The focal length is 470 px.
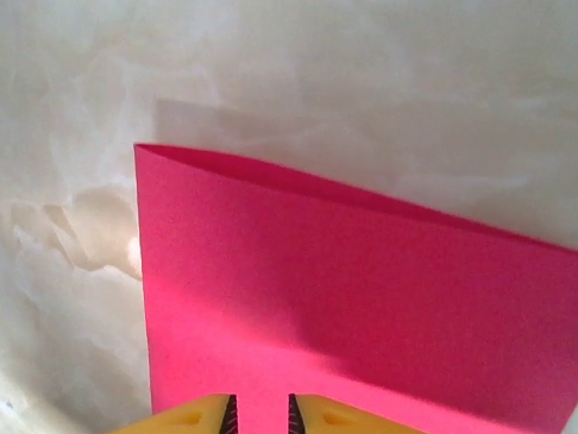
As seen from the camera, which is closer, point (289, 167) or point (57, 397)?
point (289, 167)

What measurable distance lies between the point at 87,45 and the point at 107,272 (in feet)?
0.209

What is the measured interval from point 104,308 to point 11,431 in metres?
0.127

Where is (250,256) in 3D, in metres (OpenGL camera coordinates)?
(-0.009, -0.009, -0.105)

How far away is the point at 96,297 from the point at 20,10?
8.4 centimetres

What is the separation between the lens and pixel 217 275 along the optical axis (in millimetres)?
111

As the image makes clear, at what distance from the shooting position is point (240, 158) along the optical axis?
0.102 m

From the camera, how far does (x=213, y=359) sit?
0.121 m

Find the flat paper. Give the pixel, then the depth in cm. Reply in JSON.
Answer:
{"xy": [356, 295], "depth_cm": 9.6}

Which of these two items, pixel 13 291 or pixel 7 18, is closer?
pixel 7 18

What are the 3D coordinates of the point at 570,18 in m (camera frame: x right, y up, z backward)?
(0.039, 0.028, -0.069)

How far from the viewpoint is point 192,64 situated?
0.100 meters

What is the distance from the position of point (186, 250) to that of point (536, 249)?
0.075 m

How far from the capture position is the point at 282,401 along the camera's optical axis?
0.114 meters

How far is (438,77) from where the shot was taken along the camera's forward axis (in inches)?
3.11

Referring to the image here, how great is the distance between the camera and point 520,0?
71 mm

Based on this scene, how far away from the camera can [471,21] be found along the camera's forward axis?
0.075m

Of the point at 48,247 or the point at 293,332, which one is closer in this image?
the point at 293,332
